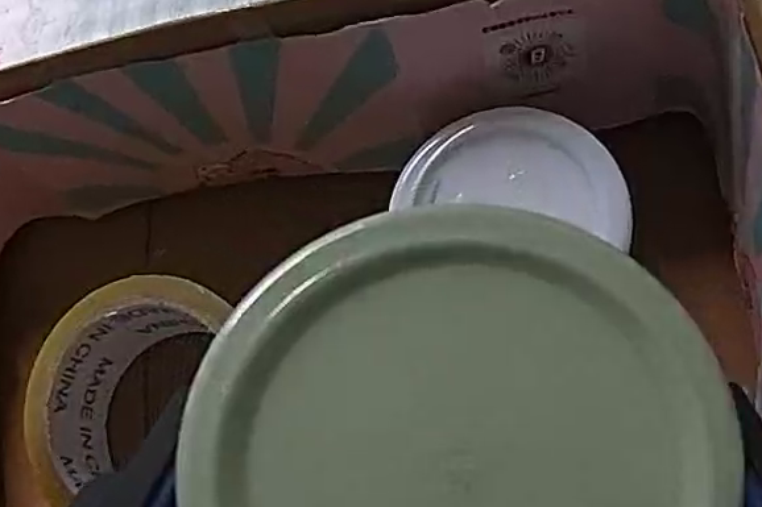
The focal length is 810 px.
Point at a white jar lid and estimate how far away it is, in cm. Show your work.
Pixel: (514, 156)
Endpoints: (416, 151), (627, 187)
Size in pixels = √((627 - 416)² + (187 - 151)²) = 214 px
Actual size ≈ 6.2 cm
Depth = focal length × actual size / size in pixels = 810 × 6.2 / 214 = 23.5 cm
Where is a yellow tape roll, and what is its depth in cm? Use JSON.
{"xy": [125, 316], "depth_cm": 25.6}
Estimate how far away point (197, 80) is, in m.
0.238
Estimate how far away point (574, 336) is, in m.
0.096
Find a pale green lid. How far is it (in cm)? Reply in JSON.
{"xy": [463, 472], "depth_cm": 9.0}
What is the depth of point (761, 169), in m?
0.202
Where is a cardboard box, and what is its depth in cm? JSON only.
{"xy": [199, 150], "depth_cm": 27.5}
